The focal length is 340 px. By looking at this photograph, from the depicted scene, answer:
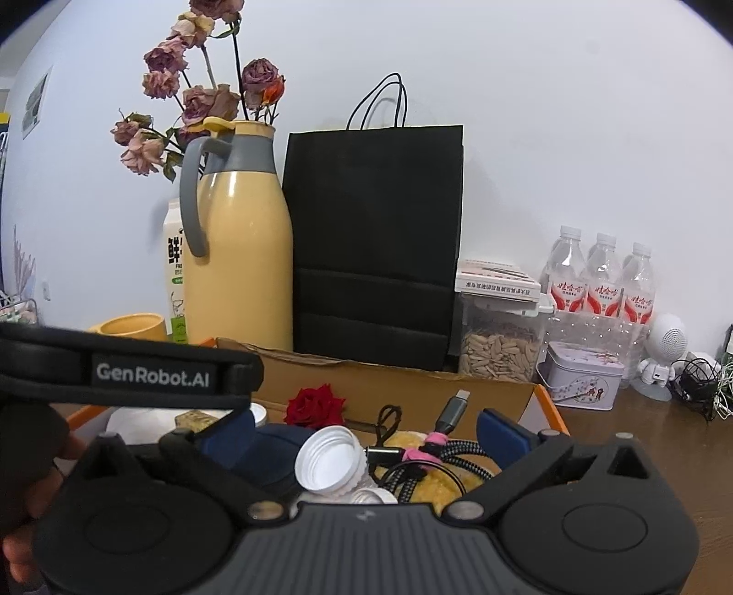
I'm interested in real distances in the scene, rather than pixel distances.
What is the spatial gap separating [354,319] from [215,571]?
1.391ft

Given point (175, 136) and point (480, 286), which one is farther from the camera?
point (175, 136)

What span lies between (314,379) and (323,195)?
0.260 metres

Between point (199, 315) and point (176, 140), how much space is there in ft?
1.154

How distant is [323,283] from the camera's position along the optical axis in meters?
0.463

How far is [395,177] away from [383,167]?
2.2cm

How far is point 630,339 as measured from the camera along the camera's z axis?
0.398 m

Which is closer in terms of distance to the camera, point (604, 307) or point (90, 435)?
point (90, 435)

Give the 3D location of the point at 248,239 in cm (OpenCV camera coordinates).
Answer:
(-12.3, -9.6, 33.5)

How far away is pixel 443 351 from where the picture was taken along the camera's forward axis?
42.6 centimetres

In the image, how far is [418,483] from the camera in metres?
0.176

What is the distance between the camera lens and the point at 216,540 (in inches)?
1.74

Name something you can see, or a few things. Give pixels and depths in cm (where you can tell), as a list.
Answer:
- white cap [328,462]: 17.2 cm
- braided cable [451,412]

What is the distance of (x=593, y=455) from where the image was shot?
7.5cm

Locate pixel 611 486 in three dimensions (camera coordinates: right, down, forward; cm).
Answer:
(5.2, 3.3, 5.3)

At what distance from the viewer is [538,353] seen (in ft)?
1.241

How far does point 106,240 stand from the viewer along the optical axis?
0.758 m

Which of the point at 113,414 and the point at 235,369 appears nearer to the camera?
the point at 235,369
